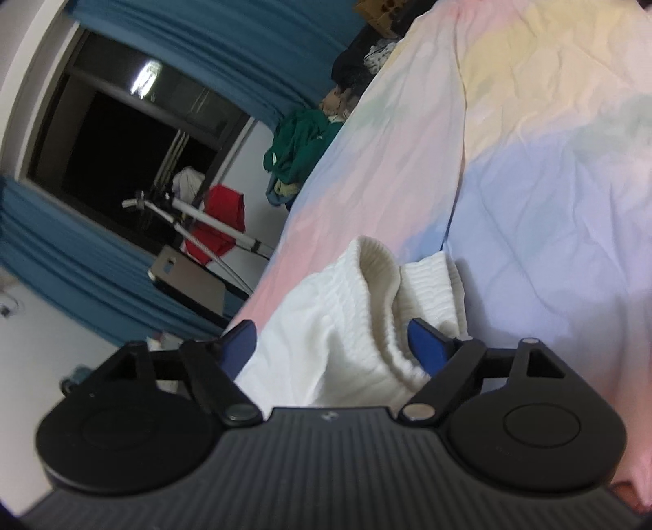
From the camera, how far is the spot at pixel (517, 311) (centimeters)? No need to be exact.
19 centimeters
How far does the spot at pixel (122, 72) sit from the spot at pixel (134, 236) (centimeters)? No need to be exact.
116 centimeters
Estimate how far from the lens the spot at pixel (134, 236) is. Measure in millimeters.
1850 millimeters
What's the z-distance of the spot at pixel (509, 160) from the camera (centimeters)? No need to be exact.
25 centimeters
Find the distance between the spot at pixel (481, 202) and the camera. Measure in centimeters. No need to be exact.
27 centimeters
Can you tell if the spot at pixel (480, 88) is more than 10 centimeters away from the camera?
yes
